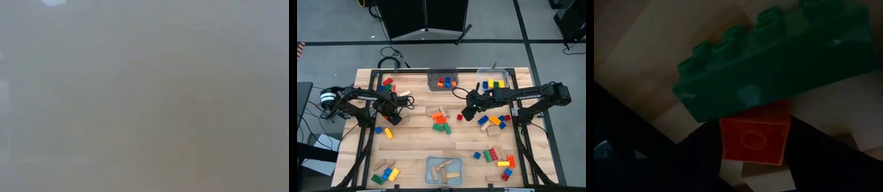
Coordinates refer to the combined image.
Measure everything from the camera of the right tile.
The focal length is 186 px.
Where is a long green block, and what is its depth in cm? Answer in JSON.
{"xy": [775, 58], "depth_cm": 5.6}
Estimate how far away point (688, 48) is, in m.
0.093
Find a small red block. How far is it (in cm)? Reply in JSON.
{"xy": [752, 138], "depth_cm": 8.9}
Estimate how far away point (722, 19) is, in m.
0.082
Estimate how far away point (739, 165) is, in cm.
14.1
